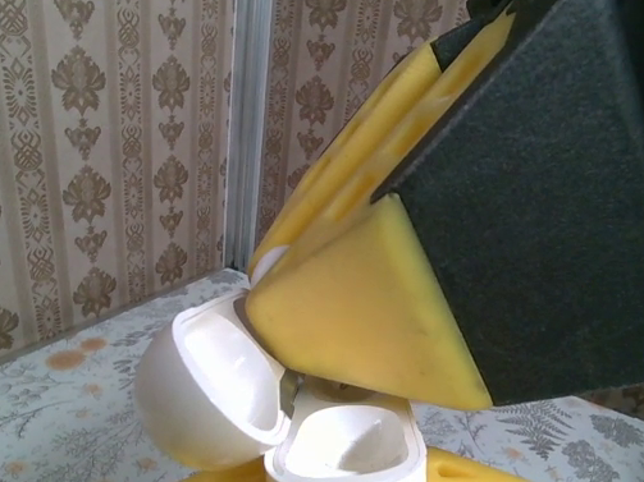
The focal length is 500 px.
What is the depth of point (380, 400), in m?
0.08
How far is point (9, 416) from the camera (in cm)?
48.1
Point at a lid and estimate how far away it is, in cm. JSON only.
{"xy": [209, 390], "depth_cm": 5.6}
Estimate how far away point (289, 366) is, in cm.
8.3
